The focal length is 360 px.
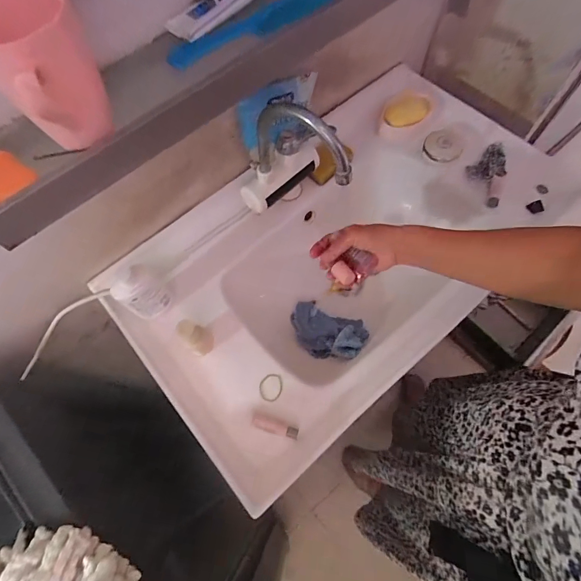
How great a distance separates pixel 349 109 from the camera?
0.733 m

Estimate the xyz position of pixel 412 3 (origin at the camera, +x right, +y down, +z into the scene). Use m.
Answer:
(0.186, -0.438, 0.558)

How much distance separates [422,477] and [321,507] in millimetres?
765

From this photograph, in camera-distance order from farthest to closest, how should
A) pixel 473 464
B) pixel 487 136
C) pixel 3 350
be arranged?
pixel 487 136
pixel 3 350
pixel 473 464

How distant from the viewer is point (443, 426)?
1.965 feet

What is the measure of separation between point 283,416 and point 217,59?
46.4 centimetres

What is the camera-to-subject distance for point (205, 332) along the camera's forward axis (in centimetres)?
58.5

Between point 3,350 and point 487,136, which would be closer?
point 3,350

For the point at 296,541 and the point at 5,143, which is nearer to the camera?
the point at 5,143

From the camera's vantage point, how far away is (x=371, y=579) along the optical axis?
1091 mm

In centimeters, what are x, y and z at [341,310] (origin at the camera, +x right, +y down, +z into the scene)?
(10.3, 4.1, 73.6)

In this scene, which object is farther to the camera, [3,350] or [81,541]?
[3,350]

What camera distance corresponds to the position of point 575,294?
398 mm

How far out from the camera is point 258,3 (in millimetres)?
422

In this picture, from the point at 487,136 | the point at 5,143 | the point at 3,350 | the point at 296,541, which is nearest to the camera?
the point at 5,143

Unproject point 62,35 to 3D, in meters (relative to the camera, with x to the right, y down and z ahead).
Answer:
(-0.176, -0.196, 0.276)

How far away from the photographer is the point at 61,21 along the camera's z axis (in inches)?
10.64

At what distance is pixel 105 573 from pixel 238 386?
262mm

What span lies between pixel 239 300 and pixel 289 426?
26.9 centimetres

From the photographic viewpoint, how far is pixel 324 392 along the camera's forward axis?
1.841ft

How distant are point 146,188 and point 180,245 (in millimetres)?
130

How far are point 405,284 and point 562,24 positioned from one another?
19.79 inches

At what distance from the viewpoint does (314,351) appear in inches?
26.80
